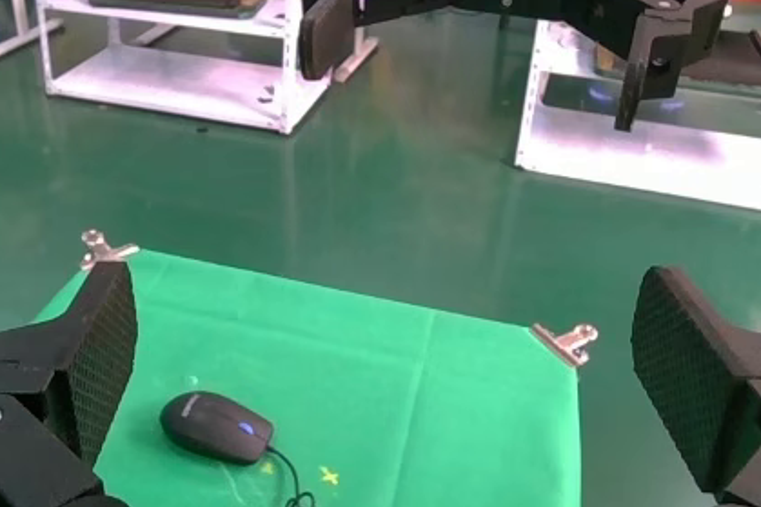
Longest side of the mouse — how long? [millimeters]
95 mm.
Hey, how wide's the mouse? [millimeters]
50 mm.
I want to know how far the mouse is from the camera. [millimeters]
675 mm.
